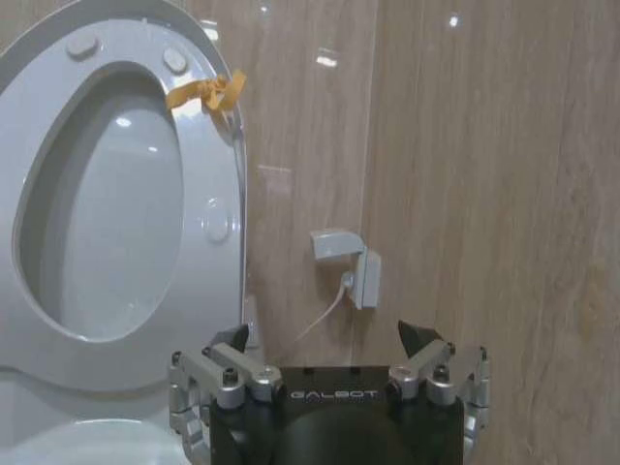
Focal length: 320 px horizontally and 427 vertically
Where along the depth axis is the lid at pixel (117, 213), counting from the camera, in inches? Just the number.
18.5

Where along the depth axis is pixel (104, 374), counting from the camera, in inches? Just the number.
15.2

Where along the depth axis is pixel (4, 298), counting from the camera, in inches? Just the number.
14.8

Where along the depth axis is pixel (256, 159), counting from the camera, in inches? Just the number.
30.3

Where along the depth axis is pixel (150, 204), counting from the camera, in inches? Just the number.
18.9

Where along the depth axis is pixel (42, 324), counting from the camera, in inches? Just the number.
15.2

